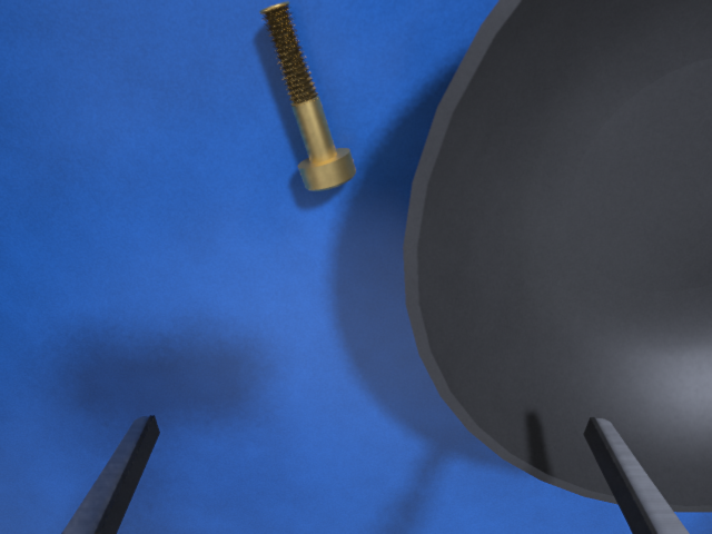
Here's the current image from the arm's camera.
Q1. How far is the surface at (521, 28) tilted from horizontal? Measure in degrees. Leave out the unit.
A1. 59

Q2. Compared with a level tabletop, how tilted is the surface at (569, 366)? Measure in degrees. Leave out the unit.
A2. 40

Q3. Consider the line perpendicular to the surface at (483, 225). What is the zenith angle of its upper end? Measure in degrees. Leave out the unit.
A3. 40

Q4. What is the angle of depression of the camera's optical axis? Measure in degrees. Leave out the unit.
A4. 61

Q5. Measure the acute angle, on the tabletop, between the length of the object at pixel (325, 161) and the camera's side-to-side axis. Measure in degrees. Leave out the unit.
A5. 74

